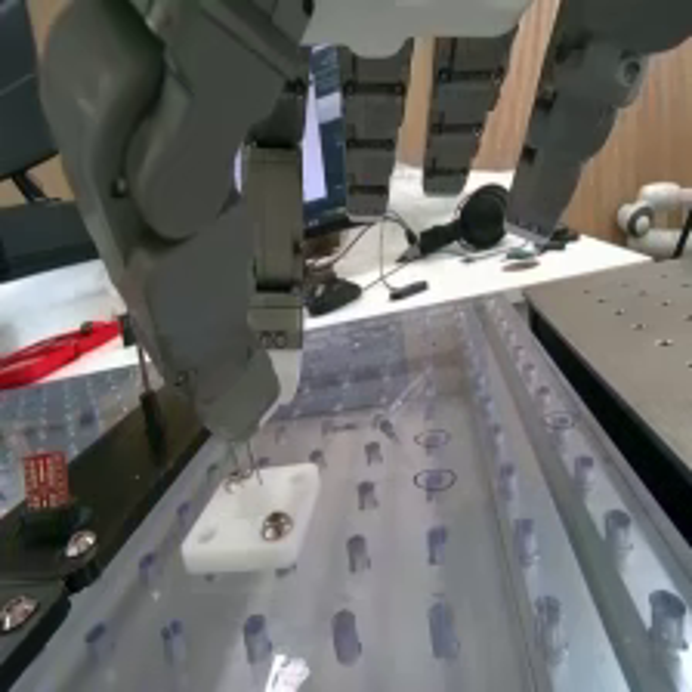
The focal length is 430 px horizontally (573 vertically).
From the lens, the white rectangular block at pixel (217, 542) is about 14cm away.
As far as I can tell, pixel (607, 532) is 12cm from the camera.
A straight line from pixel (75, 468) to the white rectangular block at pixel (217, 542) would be 12cm long.
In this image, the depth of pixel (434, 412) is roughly 20cm.
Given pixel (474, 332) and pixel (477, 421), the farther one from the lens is pixel (474, 332).
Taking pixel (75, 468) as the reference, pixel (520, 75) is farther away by 198cm.
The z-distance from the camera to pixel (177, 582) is 14cm.
